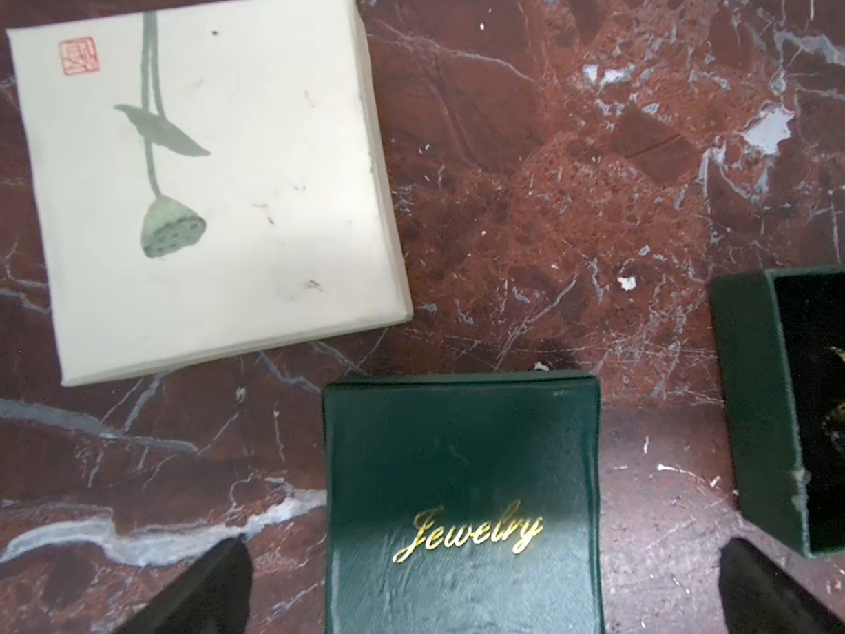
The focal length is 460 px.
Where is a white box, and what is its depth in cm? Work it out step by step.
Location: (251, 260)
Edge pixels: (185, 7), (238, 352)
Size in the image = sqrt((238 - 185)^2 + (352 - 7)^2) = 349 px
Physical size ≈ 8.6 cm
Depth = focal length * physical size / size in the image = 460 * 8.6 / 349 = 11.3 cm
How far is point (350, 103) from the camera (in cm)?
12.5
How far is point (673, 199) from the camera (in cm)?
17.1
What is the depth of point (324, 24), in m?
0.13
